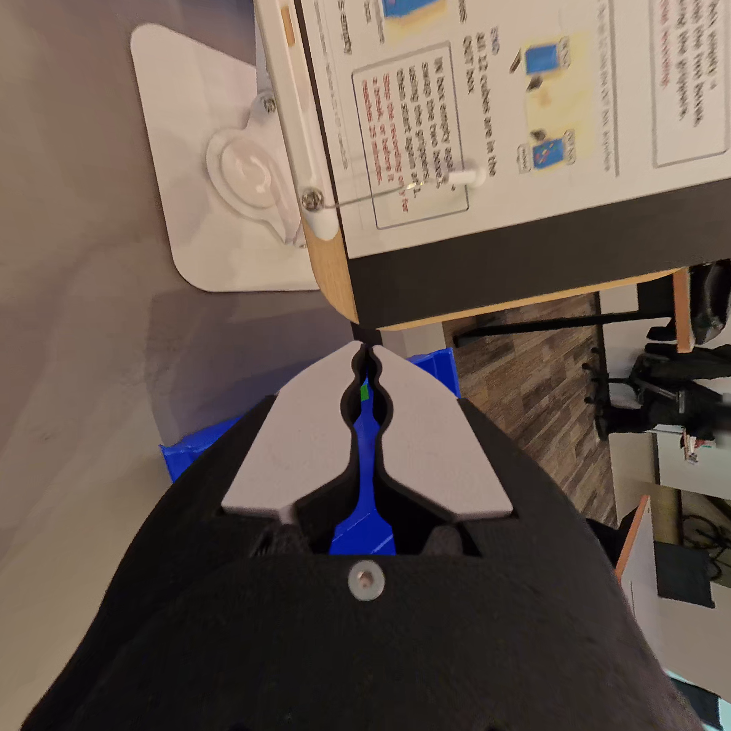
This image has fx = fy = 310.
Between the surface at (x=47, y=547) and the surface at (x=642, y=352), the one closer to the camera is the surface at (x=47, y=547).
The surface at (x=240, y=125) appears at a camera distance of 12.1 inches.
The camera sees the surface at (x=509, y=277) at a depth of 7.0 inches.
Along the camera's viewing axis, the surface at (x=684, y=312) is 41.7 inches out.
